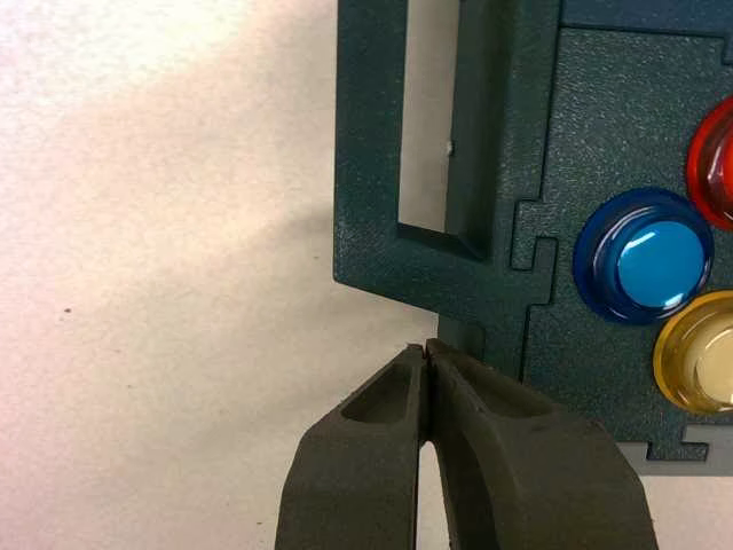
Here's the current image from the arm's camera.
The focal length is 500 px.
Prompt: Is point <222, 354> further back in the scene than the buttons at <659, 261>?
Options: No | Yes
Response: Yes

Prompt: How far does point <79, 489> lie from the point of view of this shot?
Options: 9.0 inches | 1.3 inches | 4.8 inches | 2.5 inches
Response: 9.0 inches

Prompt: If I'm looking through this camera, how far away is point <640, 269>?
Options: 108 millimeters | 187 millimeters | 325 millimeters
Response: 108 millimeters

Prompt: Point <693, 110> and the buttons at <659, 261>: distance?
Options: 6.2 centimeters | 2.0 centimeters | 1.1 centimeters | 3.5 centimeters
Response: 3.5 centimeters

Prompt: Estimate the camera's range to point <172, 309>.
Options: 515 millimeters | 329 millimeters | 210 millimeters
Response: 210 millimeters

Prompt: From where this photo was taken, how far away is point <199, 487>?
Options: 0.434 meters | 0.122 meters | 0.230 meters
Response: 0.230 meters

